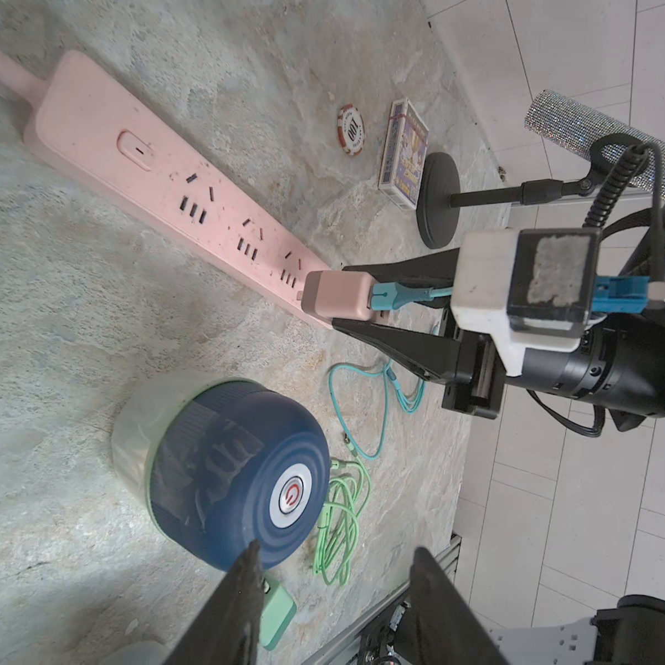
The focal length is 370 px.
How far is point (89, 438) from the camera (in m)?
0.209
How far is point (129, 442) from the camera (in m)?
0.197
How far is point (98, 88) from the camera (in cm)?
17.3
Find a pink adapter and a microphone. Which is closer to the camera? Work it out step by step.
Pink adapter: pixel (92, 132), depth: about 17.4 cm
Microphone: pixel (566, 121), depth: about 39.0 cm
Depths: 17.4 < 39.0
Closer to the camera: pink adapter
